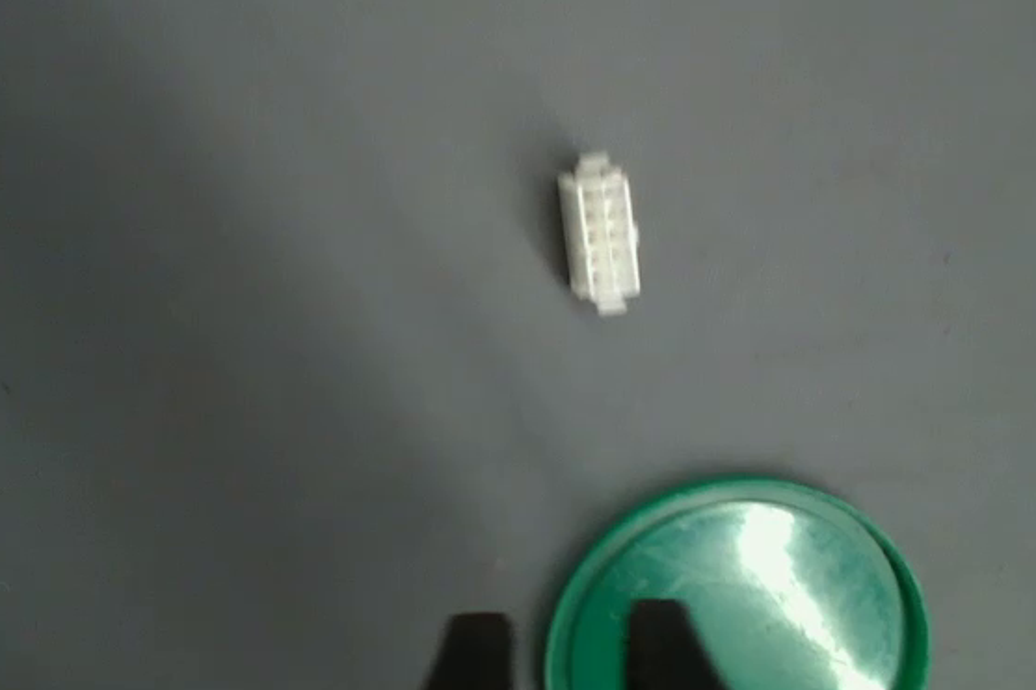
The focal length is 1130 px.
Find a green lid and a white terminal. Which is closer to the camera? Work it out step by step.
Green lid: at (791, 590), depth ≈ 25.2 cm
White terminal: at (597, 235), depth ≈ 21.5 cm
Comparison: 21.5 < 25.2
Closer to the camera: white terminal
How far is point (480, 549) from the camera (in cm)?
25.0
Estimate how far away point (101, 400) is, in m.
0.239
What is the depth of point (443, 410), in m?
0.243
